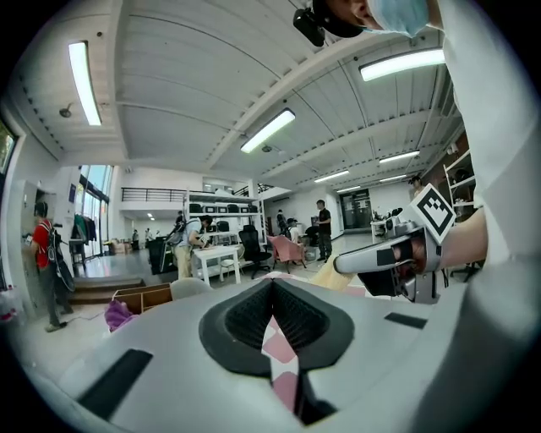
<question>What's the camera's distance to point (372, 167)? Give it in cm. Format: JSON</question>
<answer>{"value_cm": 385}</answer>
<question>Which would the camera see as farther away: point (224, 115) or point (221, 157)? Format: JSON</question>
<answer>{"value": "point (221, 157)"}</answer>
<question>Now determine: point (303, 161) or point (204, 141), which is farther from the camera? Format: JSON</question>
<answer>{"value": "point (303, 161)"}</answer>
